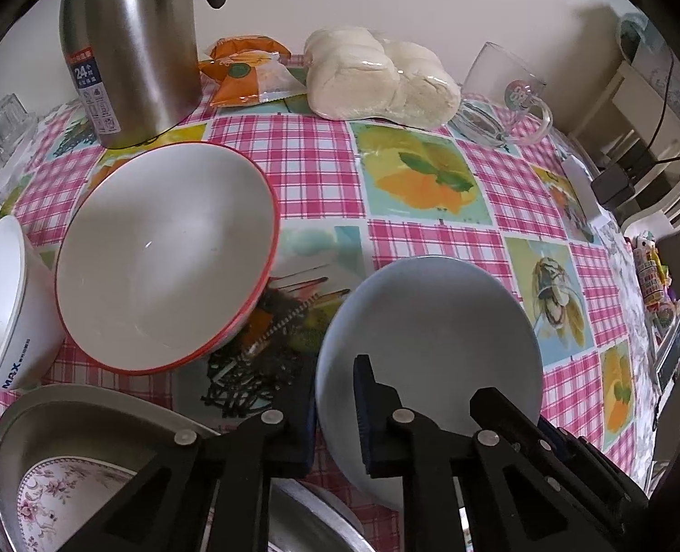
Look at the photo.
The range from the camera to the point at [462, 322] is 13.9 cm.
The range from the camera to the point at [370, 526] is 11.1 cm.
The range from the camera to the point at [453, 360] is 14.1 cm.
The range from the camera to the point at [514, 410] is 9.7 cm.
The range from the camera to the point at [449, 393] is 13.7 cm.
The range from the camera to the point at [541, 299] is 19.6 cm.
